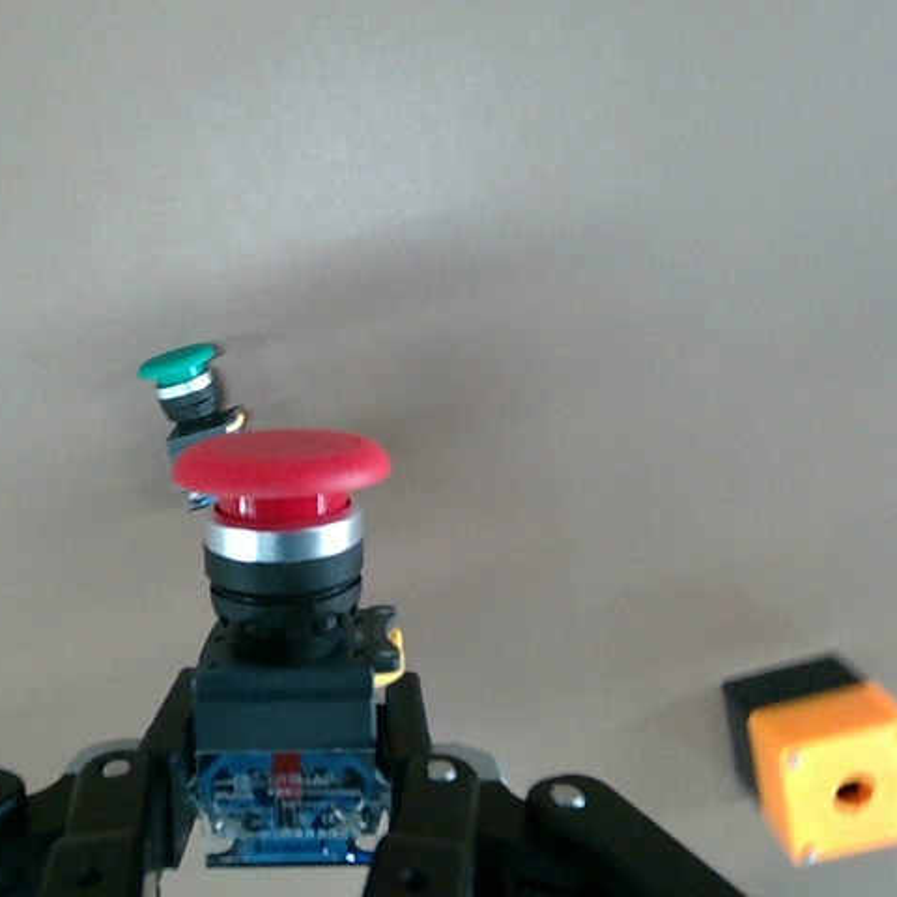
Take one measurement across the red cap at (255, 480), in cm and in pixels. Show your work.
Real size ≈ 3.8 cm
Endpoints: (174, 480), (382, 480)
Apparent size = 382 - 174 = 208 px
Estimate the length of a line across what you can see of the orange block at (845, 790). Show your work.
Real size ≈ 8.8 cm
Endpoints: (824, 692), (859, 852)
Apparent size = √((859 - 824)² + (852 - 692)²) = 164 px
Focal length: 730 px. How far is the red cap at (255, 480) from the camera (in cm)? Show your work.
Depth = focal length × real size / apparent size = 730 × 3.8 / 208 = 13.3 cm
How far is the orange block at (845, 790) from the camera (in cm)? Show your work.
Depth = focal length × real size / apparent size = 730 × 8.8 / 164 = 39.2 cm
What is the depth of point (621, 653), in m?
0.432
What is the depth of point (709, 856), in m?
0.480
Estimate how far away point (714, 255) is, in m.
0.364
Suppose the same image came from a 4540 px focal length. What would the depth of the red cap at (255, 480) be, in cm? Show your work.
Depth = focal length × real size / apparent size = 4540 × 3.8 / 208 = 82.9 cm
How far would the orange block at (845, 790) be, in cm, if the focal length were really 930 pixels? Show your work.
Depth = focal length × real size / apparent size = 930 × 8.8 / 164 = 49.9 cm
